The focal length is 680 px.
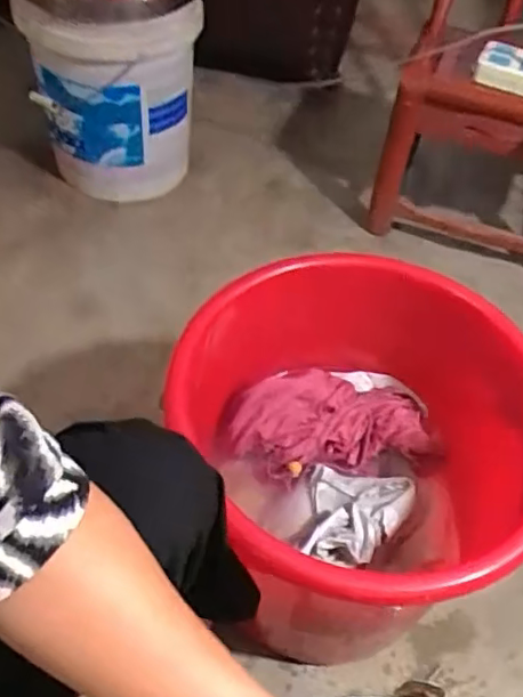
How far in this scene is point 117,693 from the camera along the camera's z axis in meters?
0.348

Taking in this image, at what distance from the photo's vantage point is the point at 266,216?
4.239 ft

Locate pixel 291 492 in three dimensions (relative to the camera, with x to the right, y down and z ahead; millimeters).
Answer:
(32, 152, 716)

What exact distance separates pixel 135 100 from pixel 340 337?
0.551 meters

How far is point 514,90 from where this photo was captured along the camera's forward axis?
1058mm

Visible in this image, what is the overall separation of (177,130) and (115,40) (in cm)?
20.9

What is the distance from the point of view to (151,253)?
122.4 centimetres

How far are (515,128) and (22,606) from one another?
1.005 meters

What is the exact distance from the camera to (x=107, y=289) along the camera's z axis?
1144 mm

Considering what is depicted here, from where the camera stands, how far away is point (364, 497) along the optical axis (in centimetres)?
70.1

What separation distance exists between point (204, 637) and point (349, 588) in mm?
155

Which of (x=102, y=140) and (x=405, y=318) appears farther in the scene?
(x=102, y=140)

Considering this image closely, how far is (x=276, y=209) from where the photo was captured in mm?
1301

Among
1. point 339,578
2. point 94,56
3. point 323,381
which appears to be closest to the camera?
point 339,578

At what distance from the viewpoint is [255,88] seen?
1472 mm

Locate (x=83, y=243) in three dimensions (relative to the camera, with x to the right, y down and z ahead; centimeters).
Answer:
(-30.8, -18.3, 121.3)

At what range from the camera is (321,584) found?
49.3cm

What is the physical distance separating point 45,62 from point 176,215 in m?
0.337

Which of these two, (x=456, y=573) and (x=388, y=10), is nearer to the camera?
(x=456, y=573)

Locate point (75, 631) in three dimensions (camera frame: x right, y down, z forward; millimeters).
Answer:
(-94, 143, 348)

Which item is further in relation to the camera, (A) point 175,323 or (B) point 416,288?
(A) point 175,323

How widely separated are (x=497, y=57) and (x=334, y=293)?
2.008 feet

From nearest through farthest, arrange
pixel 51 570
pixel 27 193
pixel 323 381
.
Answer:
1. pixel 51 570
2. pixel 323 381
3. pixel 27 193
